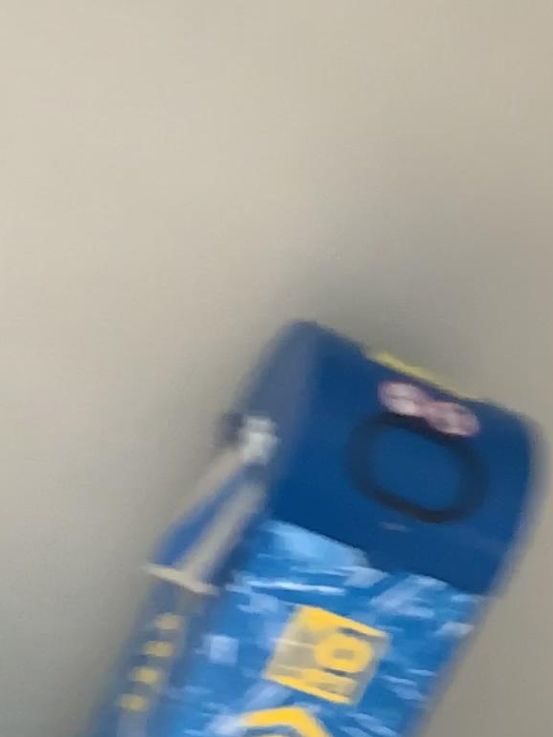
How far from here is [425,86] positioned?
249cm

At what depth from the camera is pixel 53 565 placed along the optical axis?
2639 mm

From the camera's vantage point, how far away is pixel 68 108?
244 cm

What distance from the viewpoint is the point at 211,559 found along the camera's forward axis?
7.44 ft

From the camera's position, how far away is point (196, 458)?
8.57ft

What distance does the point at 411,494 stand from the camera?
2152mm

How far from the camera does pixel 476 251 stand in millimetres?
2569

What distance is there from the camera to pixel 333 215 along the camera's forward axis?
253 cm

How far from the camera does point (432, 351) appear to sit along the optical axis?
262 centimetres
